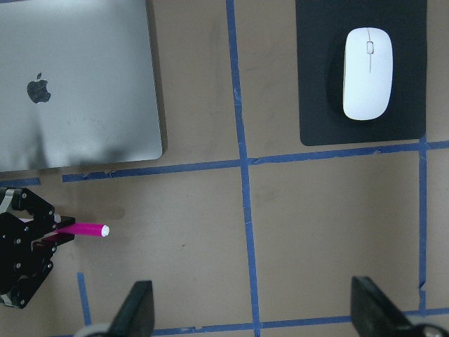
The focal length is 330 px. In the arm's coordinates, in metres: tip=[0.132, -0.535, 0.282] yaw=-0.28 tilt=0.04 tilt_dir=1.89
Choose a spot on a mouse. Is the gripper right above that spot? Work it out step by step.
Mouse: at (368, 50)
Where the gripper would land: (240, 194)
Offset right in the image: about 0.158 m
Offset up in the image: about 0.178 m
Image right, in the arm's axes = (cos(yaw), sin(yaw)) = (cos(-0.28), sin(-0.28)) = (0.961, -0.276)
Image up, in the arm's axes = (-sin(yaw), cos(yaw)) = (0.276, 0.961)
Move = offset right * image right + offset up * image up = 0.158 * (0.961, -0.276) + 0.178 * (0.276, 0.961) = (0.201, 0.127) m
Target = tip + move = (0.132, -0.535) + (0.201, 0.127) = (0.333, -0.408) m
Length of the move = sqrt(0.201^2 + 0.127^2) = 0.238 m
Lined up (within 0.02 m)? 0.238 >= 0.02, so no
